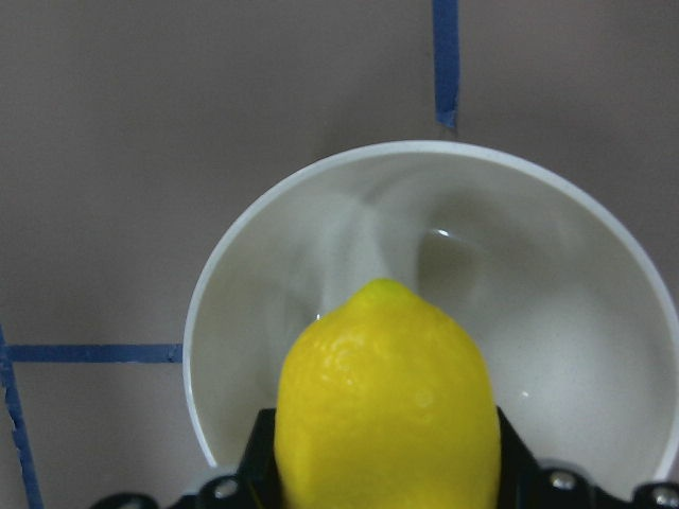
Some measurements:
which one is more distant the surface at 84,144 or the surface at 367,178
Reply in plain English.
I think the surface at 84,144.

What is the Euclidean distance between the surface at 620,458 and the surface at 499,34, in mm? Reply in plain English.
~161 millimetres

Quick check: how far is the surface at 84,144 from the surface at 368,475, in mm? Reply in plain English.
I'd say 202 millimetres.

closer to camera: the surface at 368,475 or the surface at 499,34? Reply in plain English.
The surface at 368,475 is nearer the lens.

